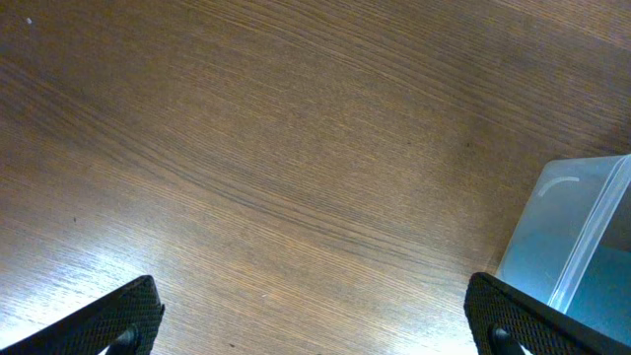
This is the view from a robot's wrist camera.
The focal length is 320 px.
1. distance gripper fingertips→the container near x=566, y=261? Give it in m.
0.201
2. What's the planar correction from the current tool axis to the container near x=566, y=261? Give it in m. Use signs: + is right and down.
[0.165, 0.069]
